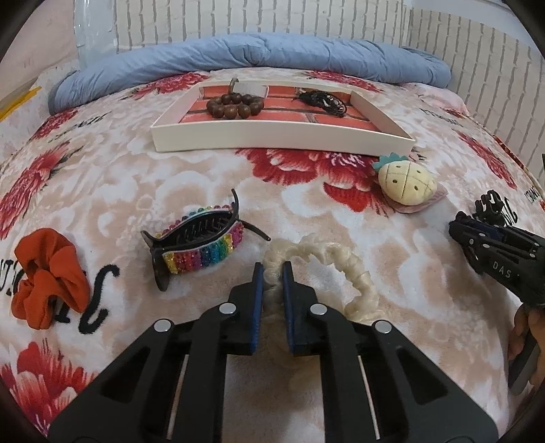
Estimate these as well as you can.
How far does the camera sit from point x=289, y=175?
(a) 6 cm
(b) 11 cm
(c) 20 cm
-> c
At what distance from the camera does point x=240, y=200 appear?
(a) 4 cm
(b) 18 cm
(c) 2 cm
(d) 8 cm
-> b
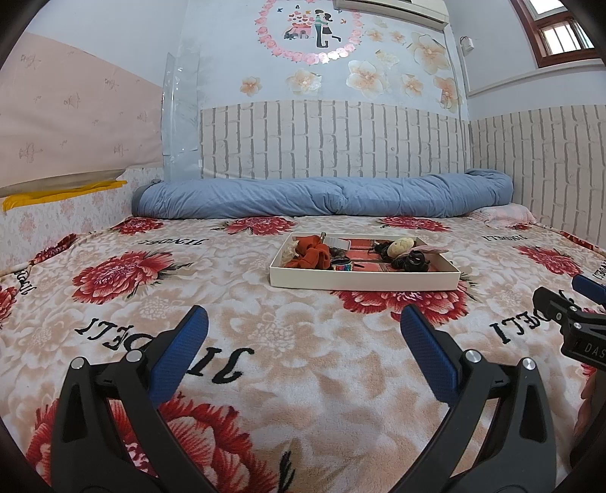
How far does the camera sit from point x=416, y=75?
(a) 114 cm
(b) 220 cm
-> a
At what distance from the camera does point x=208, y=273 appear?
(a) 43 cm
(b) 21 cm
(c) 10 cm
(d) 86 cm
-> a
